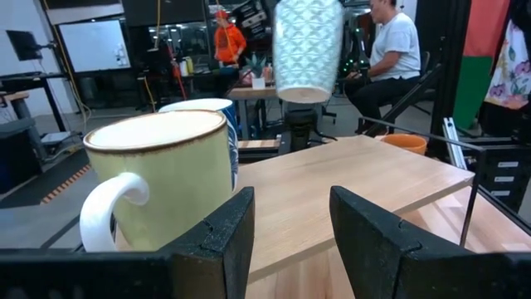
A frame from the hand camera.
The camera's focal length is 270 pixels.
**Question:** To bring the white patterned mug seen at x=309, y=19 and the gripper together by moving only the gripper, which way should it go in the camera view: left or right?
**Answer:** Right

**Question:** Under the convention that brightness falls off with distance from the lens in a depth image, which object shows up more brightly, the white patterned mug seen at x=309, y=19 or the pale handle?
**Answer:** The pale handle

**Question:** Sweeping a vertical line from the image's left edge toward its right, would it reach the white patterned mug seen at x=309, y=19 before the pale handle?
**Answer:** No

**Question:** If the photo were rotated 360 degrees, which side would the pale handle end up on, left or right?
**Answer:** Left

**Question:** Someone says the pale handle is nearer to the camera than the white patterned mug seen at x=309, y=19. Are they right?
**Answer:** Yes

